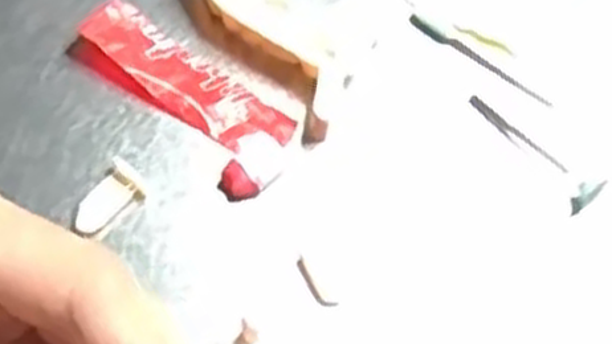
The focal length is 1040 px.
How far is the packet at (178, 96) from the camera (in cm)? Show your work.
Edge pixels: (96, 8), (279, 175)
True size ≈ 6.5 cm
Apparent size = √((279 - 96)² + (175 - 8)²) = 248 px
Distance from the camera = focal length · true size / apparent size = 1040 · 6.5 / 248 = 27.3 cm
